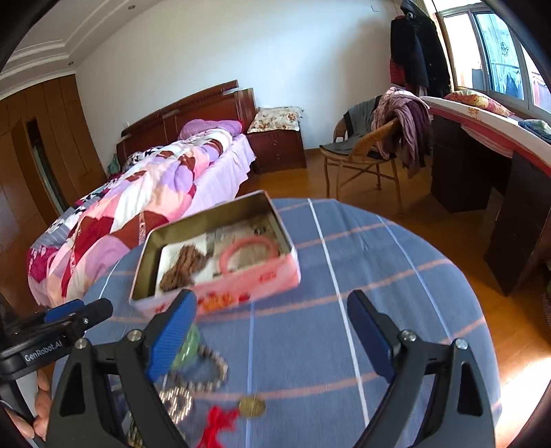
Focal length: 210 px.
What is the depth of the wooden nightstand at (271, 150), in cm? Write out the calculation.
Actual size ≈ 49.0 cm
Edges: (254, 153), (303, 147)
Size in the image = √((303 - 254)² + (153 - 147)²) = 49 px
Depth = focal length · actual size / size in the image = 210 · 49.0 / 49 = 210.0 cm
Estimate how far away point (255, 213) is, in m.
0.33
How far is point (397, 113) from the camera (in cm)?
70.8
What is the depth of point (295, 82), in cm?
181.7
